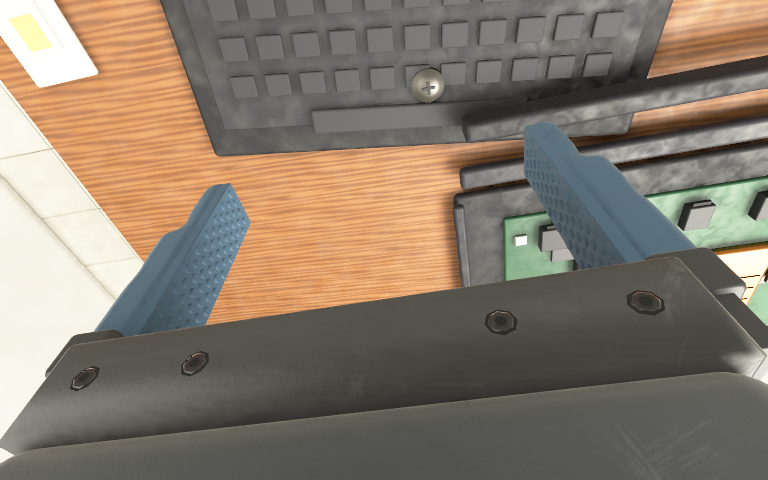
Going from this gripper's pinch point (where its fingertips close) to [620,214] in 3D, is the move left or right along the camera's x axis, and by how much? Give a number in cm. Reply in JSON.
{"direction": "right", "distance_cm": 5.8}

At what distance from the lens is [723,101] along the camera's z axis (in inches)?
28.38

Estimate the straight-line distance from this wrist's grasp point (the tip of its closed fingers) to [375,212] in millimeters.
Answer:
727

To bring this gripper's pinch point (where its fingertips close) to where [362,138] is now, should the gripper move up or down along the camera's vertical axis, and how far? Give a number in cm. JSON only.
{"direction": "up", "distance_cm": 16.9}

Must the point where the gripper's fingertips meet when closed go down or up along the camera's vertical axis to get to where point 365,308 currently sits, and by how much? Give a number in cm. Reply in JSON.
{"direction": "down", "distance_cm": 3.6}

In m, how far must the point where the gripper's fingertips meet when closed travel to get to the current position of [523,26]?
0.599

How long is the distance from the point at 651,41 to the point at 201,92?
764mm

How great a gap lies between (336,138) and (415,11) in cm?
25.4

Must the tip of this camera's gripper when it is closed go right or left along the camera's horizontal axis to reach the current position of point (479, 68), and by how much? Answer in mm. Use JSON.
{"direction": "right", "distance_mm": 162}

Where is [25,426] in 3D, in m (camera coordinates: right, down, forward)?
(-0.057, 0.030, 0.062)

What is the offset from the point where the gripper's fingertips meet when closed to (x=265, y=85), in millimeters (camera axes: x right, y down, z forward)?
(-202, -244, 526)

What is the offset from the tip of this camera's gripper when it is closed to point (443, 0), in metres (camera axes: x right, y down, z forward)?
(0.093, -0.338, 0.441)

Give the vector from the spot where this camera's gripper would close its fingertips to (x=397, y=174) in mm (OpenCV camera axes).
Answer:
(31, -113, 666)

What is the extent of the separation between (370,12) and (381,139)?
213 millimetres

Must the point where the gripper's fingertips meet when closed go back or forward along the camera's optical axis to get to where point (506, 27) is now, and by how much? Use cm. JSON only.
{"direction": "forward", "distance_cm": 46.4}

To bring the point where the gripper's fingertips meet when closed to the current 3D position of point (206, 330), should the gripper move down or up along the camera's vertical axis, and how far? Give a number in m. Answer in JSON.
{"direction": "down", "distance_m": 0.040}

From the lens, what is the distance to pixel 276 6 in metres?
0.603

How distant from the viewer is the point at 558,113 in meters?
0.635

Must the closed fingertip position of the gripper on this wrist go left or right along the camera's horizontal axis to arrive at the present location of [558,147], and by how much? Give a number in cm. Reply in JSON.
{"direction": "right", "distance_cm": 5.7}

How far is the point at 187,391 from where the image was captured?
6.1cm
